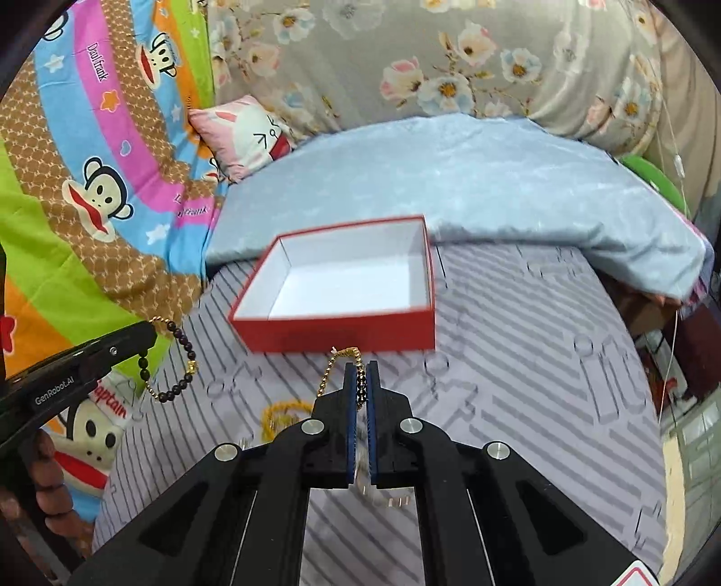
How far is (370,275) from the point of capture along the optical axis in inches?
15.87

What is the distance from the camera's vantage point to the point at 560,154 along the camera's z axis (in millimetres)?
617

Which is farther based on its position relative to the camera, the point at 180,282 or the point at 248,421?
the point at 180,282

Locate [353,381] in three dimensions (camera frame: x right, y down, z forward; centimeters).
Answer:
(-0.3, 3.1, 10.8)

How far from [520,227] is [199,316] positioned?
545mm

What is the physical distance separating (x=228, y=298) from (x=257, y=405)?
227mm

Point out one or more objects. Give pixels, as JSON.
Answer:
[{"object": "gold ball chain", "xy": [336, 365]}]

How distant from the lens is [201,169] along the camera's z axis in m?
0.722

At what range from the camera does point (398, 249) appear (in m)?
0.416

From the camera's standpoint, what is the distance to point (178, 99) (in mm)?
565

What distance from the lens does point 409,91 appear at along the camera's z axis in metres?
0.844

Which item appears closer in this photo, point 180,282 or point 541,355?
point 541,355

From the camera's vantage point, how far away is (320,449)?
0.238 ft

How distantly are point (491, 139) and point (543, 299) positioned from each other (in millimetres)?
707

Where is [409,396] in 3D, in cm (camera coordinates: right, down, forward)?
(4.6, 9.0, 26.0)

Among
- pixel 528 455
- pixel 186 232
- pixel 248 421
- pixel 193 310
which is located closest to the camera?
pixel 528 455

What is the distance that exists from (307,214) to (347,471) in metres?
0.514

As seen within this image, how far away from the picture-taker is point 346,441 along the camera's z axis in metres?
0.076
